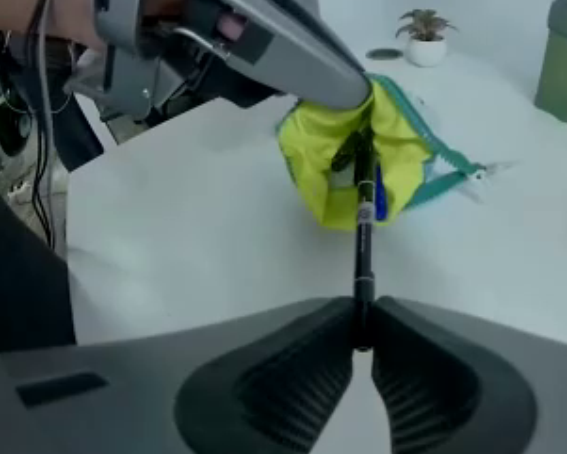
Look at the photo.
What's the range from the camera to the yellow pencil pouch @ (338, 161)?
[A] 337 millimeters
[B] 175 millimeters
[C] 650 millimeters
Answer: [B]
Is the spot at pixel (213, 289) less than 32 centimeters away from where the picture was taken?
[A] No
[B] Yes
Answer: [B]
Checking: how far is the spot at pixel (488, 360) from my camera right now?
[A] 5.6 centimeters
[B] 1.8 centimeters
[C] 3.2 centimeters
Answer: [A]
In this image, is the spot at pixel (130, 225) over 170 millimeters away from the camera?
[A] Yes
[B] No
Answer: [A]
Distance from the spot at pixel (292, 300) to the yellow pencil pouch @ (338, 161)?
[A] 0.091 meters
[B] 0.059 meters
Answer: [A]
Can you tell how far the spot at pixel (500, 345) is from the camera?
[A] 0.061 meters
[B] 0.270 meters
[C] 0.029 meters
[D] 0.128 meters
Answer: [A]
